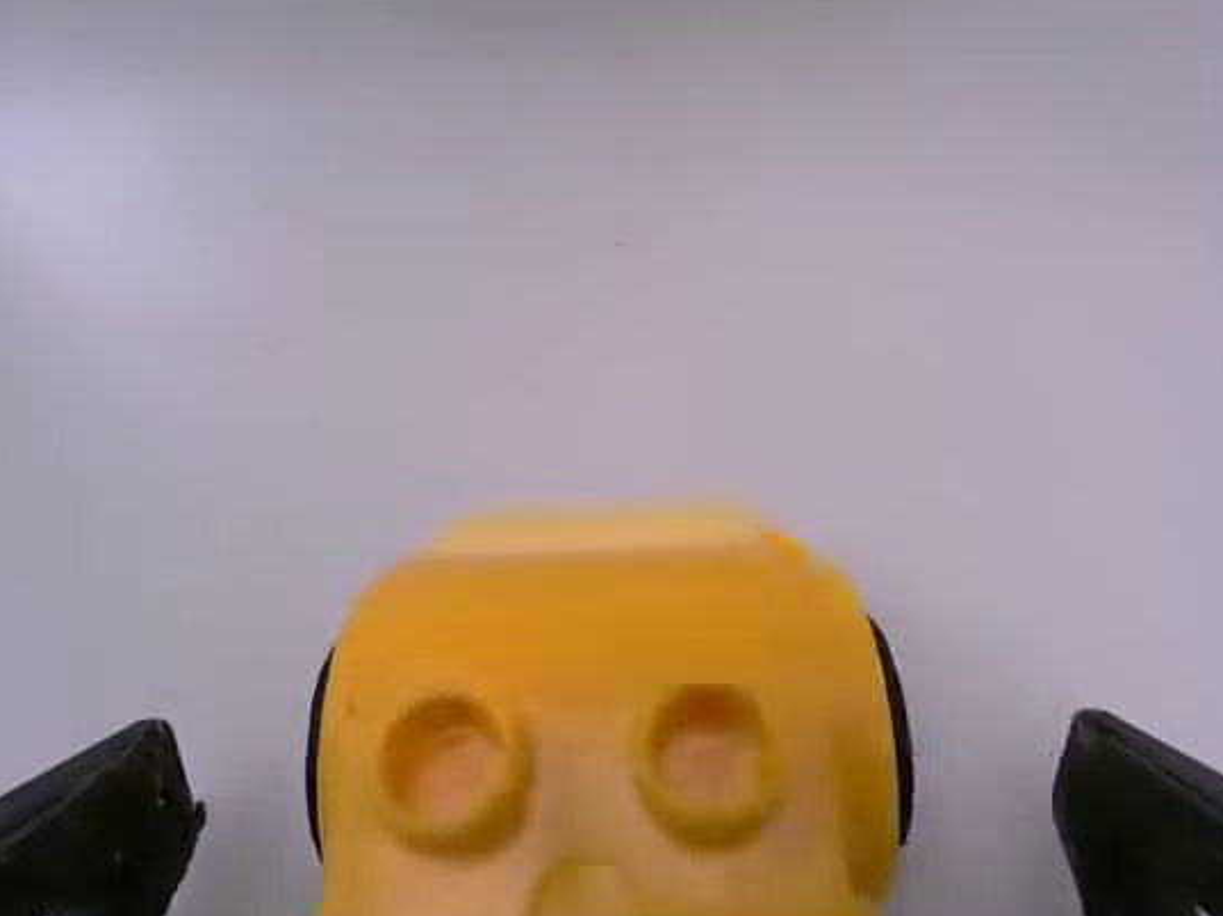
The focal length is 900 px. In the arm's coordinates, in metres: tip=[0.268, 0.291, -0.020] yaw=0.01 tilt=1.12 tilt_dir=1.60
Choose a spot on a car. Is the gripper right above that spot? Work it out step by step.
Car: at (604, 796)
Where the gripper would land: (624, 766)
Gap right in the image ~ -0.001 m
Gap up in the image ~ -0.008 m
Image right, in the arm's axes = (cos(yaw), sin(yaw)) = (cos(0.01), sin(0.01)) = (1.000, 0.010)
Image up, in the arm's axes = (-sin(yaw), cos(yaw)) = (-0.010, 1.000)
Move = gap right * image right + gap up * image up = -0.001 * (1.000, 0.010) + (-0.008) * (-0.010, 1.000) = (-0.001, -0.008) m
Target = tip + move = (0.268, 0.291) + (-0.001, -0.008) = (0.267, 0.283) m
Length of the move = sqrt((-0.001)**2 + (-0.008)**2) = 0.008 m
Lined up (within 0.02 m)? 0.008 < 0.02, so yes
